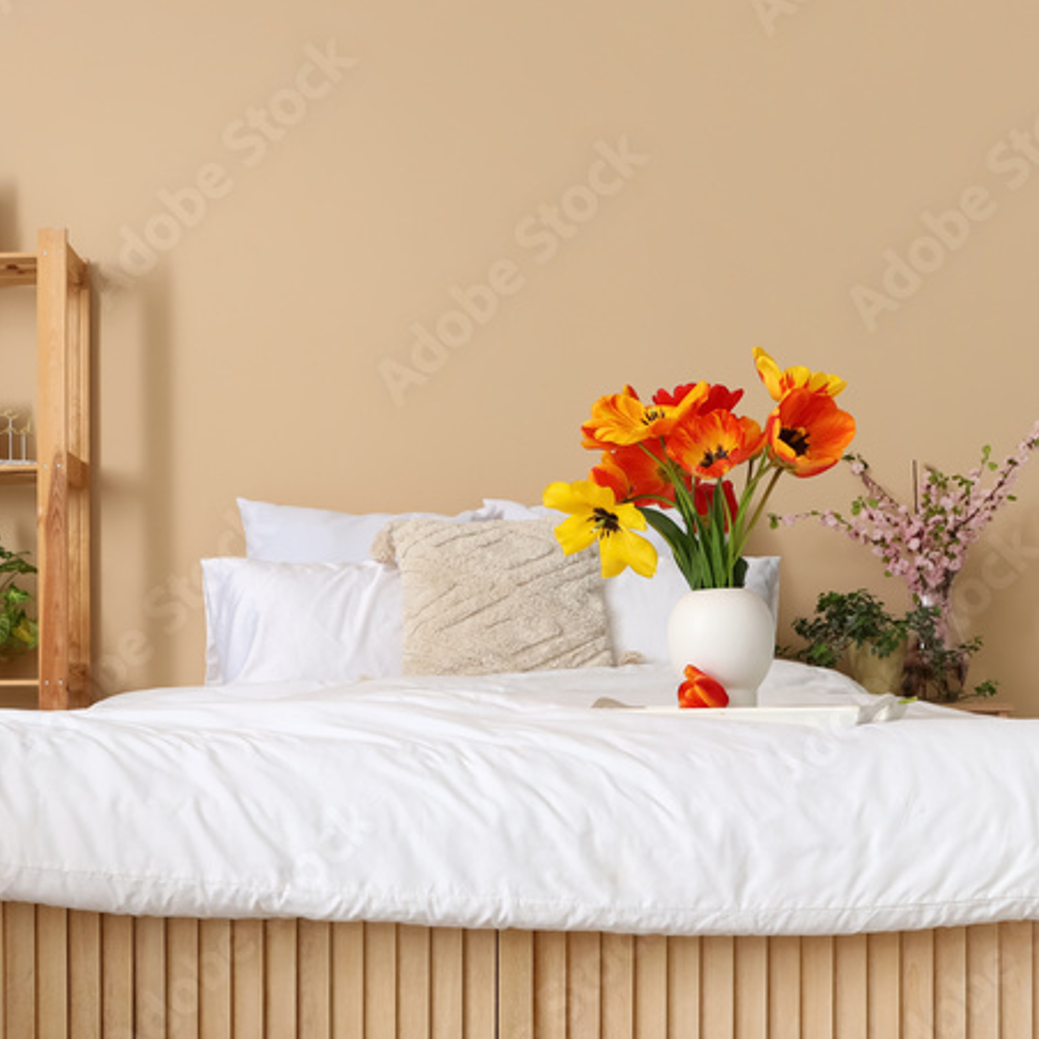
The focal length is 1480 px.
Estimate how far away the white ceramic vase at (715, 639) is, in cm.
186.6
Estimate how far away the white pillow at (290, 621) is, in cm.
294.9
